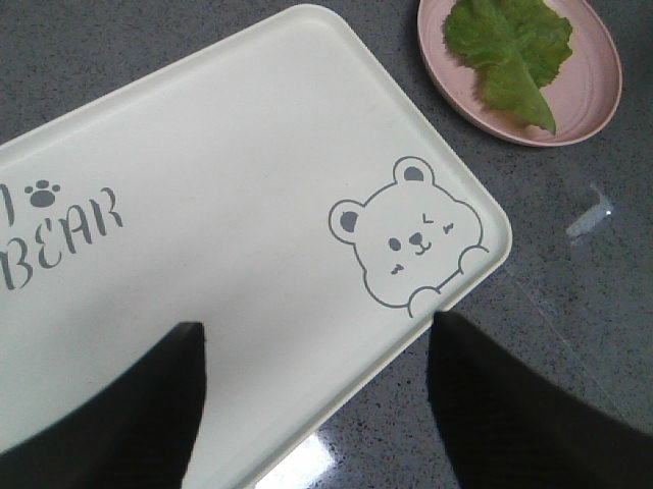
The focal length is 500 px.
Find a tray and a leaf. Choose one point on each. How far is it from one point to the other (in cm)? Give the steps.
Tray: at (261, 193), depth ≈ 37.1 cm
Leaf: at (513, 41), depth ≈ 45.1 cm
Gap in the image plane ≈ 25.6 cm
Depth gap = 45.1 - 37.1 = 8.0 cm
Distance = sqrt(gap in the image plane^2 + depth gap^2) = sqrt(25.6^2 + 8.0^2) = 26.8 cm
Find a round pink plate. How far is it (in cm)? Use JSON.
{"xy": [584, 96], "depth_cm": 46.7}
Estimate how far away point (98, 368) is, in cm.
30.9
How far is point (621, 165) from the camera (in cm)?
46.4
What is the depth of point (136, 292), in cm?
32.9
